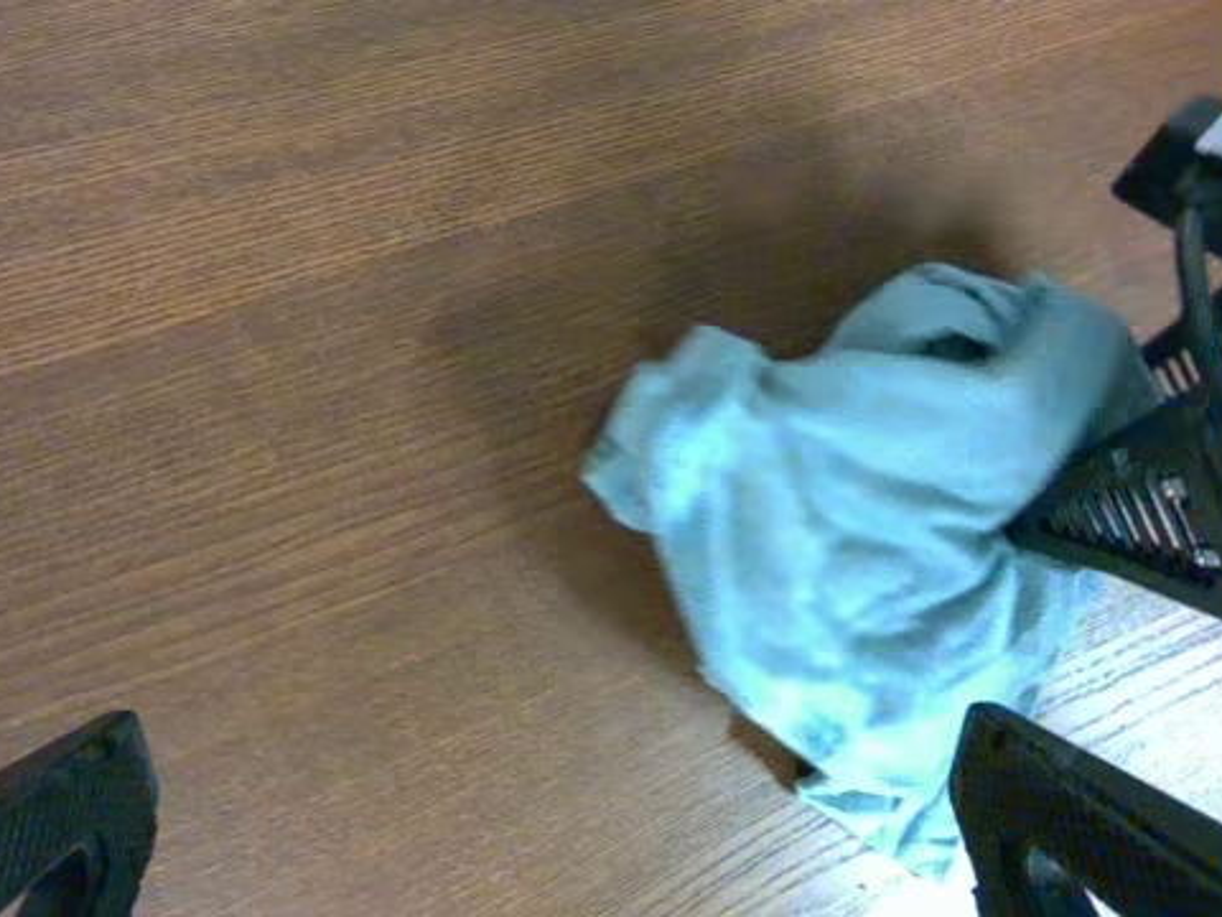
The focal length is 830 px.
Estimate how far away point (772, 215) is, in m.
0.311
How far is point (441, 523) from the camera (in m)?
0.277
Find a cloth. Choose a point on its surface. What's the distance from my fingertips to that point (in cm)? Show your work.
Where the fingertips would meet: pixel (551, 752), depth ≈ 9.5 cm
Cloth: pixel (826, 475), depth ≈ 24.8 cm
Forward = object depth − fingertip depth = 24.8 − 9.5 = 15.3 cm
Right of the fingertips ≈ 8.1 cm
Down from the fingertips ≈ -2.9 cm
Straight-line distance = √(forward² + right² + down²) = √(15.3² + 8.1² + (-2.9)²) = 17.6 cm
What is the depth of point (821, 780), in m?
0.296
